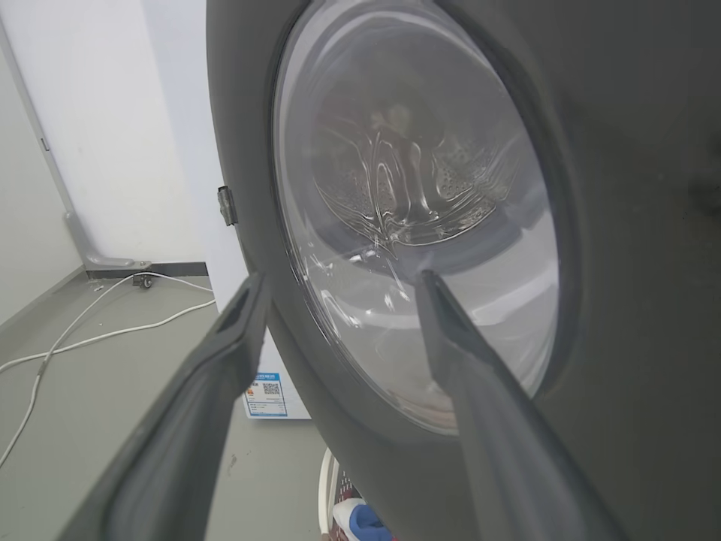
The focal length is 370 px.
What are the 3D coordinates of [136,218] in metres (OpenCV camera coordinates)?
(-0.697, -0.162, 1.108)

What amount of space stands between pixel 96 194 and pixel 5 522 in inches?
33.67

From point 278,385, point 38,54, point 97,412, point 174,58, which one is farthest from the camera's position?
point 38,54

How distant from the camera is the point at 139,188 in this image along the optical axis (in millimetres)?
1060

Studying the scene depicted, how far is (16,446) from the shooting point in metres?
0.674

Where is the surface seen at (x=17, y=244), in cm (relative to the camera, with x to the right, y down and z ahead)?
(-91.5, -6.8, 92.3)

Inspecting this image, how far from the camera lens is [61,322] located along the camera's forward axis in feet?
3.354

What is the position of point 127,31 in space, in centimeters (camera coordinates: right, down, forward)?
(-57.6, -58.9, 85.0)

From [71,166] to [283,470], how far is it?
104.7 cm

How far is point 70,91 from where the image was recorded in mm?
921

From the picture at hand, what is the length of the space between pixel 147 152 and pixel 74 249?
1.393 feet

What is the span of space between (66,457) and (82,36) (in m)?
0.970

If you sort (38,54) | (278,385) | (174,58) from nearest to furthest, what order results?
1. (174,58)
2. (278,385)
3. (38,54)

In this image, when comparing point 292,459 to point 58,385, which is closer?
point 292,459

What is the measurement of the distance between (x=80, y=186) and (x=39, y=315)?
1.336 feet

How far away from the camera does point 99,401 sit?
76.5cm

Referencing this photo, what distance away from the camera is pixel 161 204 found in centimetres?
108.4

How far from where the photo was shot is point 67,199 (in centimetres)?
107.3

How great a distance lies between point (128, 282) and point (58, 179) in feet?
1.221

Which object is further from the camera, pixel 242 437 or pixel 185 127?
pixel 242 437

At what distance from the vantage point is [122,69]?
0.896 m

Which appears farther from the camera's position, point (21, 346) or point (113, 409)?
point (21, 346)

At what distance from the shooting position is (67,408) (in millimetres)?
752
